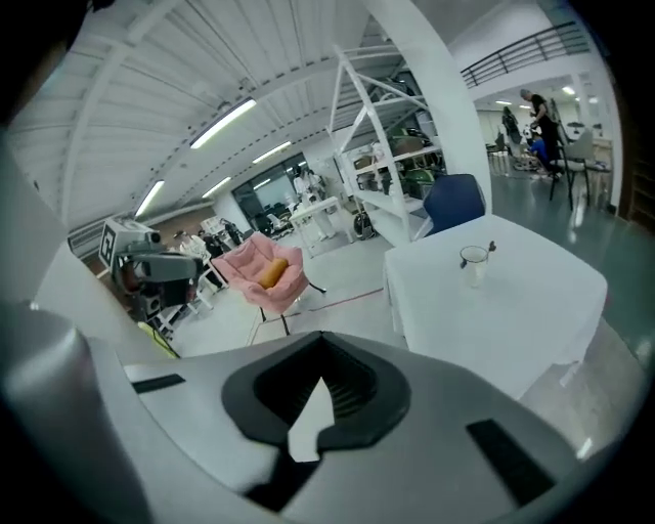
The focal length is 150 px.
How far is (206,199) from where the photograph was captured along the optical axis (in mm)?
4713

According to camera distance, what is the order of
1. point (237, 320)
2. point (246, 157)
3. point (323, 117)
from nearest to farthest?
1. point (237, 320)
2. point (323, 117)
3. point (246, 157)

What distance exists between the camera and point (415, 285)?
46.3cm

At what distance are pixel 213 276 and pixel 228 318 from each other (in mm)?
1880

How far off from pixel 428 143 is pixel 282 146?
415.5cm

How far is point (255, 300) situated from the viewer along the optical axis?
1275 millimetres

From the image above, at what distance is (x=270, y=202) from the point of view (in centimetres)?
507.4

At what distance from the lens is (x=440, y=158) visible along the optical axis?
1097mm

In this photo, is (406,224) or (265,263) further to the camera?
(265,263)

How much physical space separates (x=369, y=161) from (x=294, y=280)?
5.757ft

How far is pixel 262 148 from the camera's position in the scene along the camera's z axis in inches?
159.50

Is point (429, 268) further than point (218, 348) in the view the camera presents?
No

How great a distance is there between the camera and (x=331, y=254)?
8.365ft

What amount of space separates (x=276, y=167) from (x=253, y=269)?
4.57 metres

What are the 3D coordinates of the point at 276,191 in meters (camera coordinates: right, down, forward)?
(-1.709, -2.307, 4.964)

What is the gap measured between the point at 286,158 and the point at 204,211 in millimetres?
3650

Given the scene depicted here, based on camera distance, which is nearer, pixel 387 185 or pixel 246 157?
pixel 387 185

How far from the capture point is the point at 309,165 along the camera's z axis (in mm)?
4901

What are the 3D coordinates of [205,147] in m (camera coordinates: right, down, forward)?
(-2.676, -2.450, 2.446)

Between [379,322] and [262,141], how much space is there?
507.9 cm

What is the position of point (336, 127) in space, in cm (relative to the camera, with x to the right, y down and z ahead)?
(16.6, -222.0, 215.0)

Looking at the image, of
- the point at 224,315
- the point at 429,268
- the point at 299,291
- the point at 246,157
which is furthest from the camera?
the point at 246,157

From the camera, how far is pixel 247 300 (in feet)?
4.82
